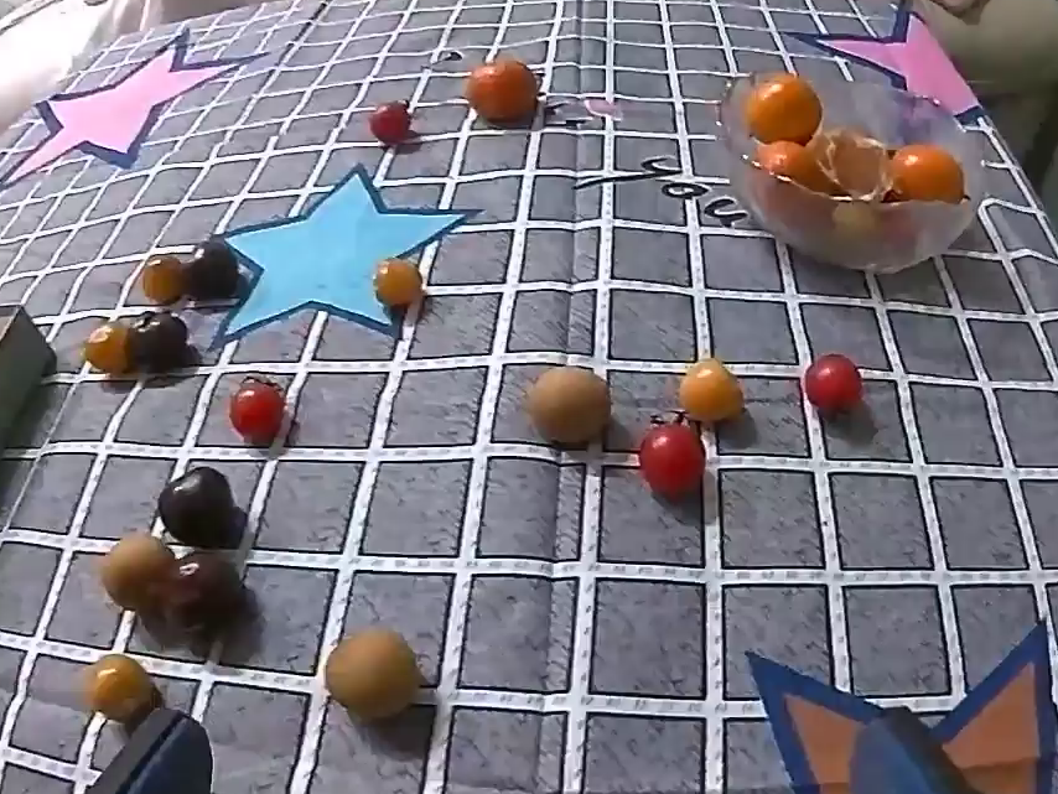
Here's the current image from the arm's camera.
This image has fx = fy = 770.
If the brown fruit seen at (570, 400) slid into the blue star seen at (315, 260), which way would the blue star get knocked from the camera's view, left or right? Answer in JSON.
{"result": "left"}
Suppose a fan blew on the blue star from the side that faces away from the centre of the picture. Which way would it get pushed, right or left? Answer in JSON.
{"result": "right"}
